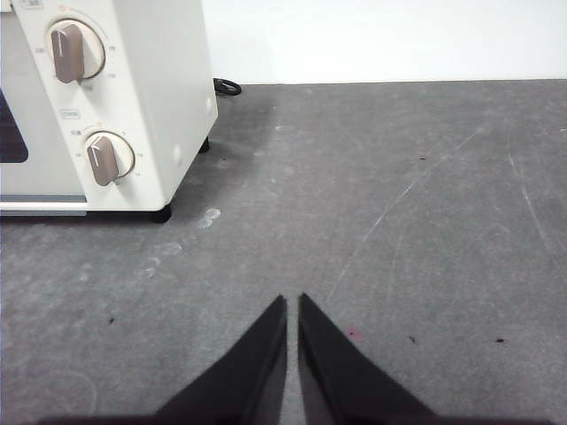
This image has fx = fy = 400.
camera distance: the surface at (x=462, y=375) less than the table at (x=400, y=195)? yep
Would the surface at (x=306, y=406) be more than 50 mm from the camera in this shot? yep
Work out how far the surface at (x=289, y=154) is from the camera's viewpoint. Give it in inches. 18.4 in
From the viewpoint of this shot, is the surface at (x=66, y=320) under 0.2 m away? nope
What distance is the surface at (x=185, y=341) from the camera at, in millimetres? 252 mm
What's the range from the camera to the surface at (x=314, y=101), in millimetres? 615 mm
